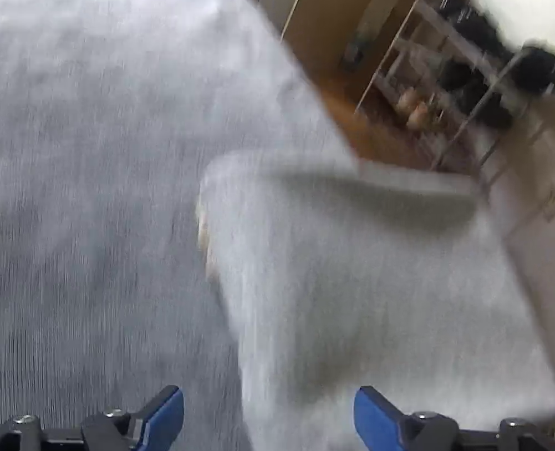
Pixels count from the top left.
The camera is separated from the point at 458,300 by 24 cm.
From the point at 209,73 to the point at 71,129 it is 18 cm.
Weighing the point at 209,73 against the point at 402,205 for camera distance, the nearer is the point at 402,205.
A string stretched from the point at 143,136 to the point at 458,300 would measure 27 cm.
